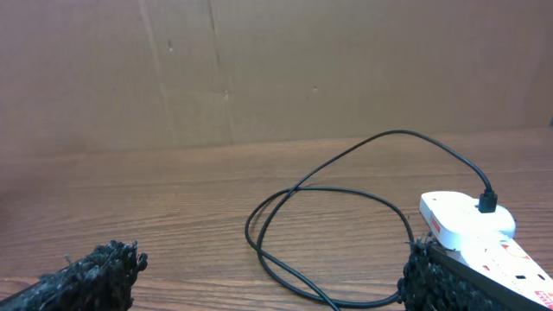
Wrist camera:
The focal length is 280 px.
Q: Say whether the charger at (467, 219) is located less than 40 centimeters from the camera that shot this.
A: Yes.
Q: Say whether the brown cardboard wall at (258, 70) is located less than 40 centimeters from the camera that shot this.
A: No.
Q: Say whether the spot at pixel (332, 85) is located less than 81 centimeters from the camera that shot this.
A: Yes.
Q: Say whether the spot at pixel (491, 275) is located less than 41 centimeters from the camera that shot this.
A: Yes.
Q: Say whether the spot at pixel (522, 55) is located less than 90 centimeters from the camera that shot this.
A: Yes.
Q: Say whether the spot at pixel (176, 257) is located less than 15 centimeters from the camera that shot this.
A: No.
